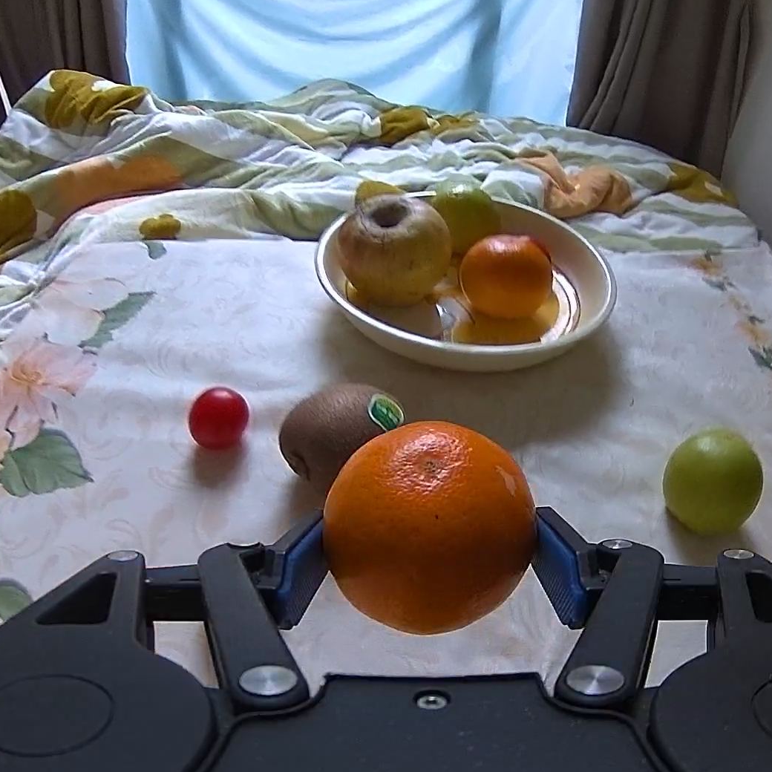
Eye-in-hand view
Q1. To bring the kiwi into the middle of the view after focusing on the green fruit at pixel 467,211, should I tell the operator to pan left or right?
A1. left

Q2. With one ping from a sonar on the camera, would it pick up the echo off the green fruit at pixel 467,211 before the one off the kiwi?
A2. no

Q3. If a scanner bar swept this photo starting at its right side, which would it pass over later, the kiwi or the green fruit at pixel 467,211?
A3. the kiwi

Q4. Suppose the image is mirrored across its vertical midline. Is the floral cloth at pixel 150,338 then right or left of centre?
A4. right

